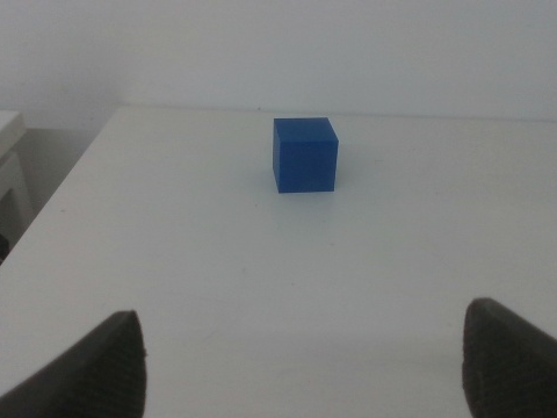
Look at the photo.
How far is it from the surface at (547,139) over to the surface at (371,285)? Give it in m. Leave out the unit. 0.338
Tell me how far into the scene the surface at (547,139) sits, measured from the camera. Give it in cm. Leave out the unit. 57.8
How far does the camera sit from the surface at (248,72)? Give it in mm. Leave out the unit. 608
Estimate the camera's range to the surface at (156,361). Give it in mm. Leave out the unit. 310
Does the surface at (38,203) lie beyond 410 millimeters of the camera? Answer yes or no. Yes.
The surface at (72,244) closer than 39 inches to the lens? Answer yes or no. Yes.
